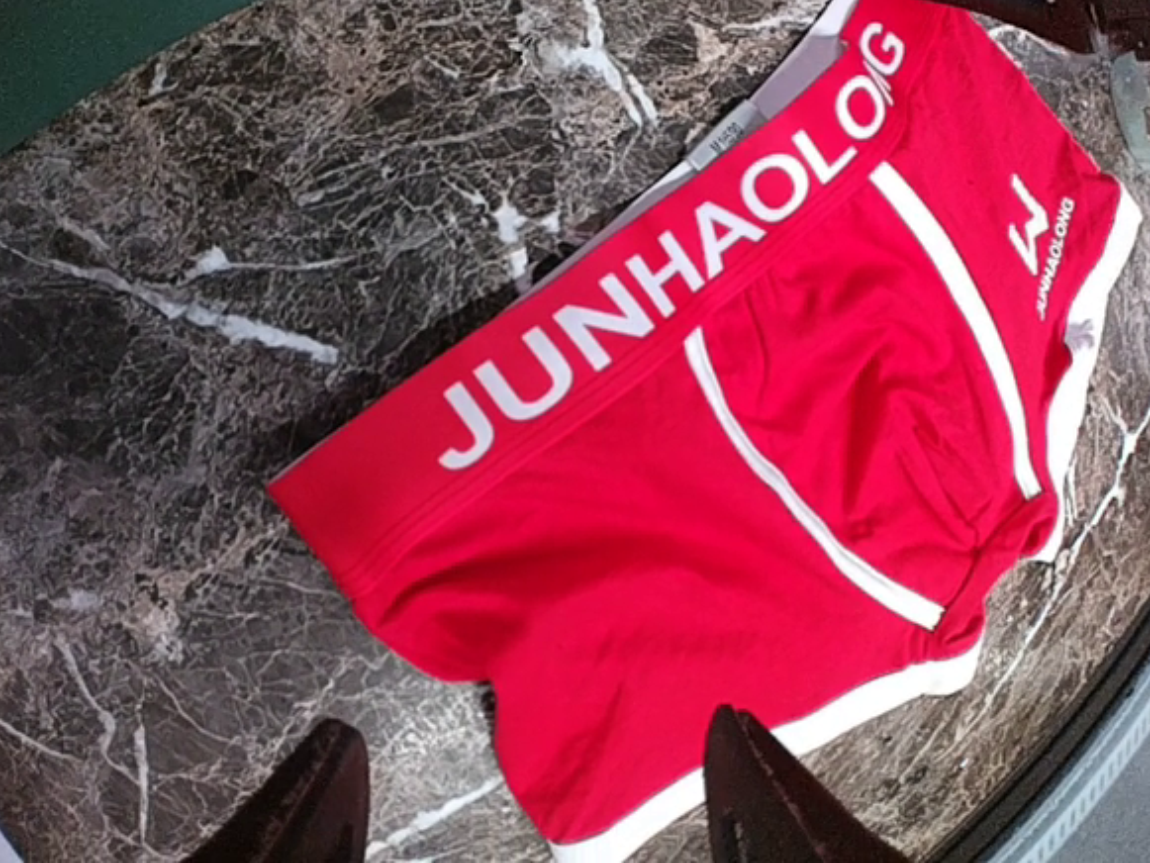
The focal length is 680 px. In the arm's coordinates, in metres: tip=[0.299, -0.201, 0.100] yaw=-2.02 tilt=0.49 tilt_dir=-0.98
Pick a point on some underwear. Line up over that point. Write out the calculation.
Underwear: pixel (743, 466)
Spot straight below the gripper: (456, 603)
Offset right in the image ≈ 0.084 m
Offset up in the image ≈ 0.031 m
Image right, in the arm's axes = (cos(yaw), sin(yaw)) = (cos(-2.02), sin(-2.02)) = (-0.434, -0.901)
Image up, in the arm's axes = (-sin(yaw), cos(yaw)) = (0.901, -0.434)
Move = offset right * image right + offset up * image up = 0.084 * (-0.434, -0.901) + 0.031 * (0.901, -0.434) = (-0.009, -0.089) m
Target = tip + move = (0.299, -0.201) + (-0.009, -0.089) = (0.290, -0.290) m
Distance to move = sqrt((-0.009)^2 + (-0.089)^2) = 0.089 m
Lined up to begin with (within 0.02 m)? 0.089 >= 0.02, so no
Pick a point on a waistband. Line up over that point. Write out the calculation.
Waistband: pixel (588, 333)
Spot straight below the gripper: (456, 603)
Offset right in the image ≈ 0.035 m
Offset up in the image ≈ 0.068 m
Image right, in the arm's axes = (cos(yaw), sin(yaw)) = (cos(-2.02), sin(-2.02)) = (-0.434, -0.901)
Image up, in the arm's axes = (-sin(yaw), cos(yaw)) = (0.901, -0.434)
Move = offset right * image right + offset up * image up = 0.035 * (-0.434, -0.901) + 0.068 * (0.901, -0.434) = (0.046, -0.061) m
Target = tip + move = (0.299, -0.201) + (0.046, -0.061) = (0.345, -0.262) m
Distance to move = sqrt(0.046^2 + (-0.061)^2) = 0.076 m
Lined up to begin with (within 0.02 m)? 0.076 >= 0.02, so no
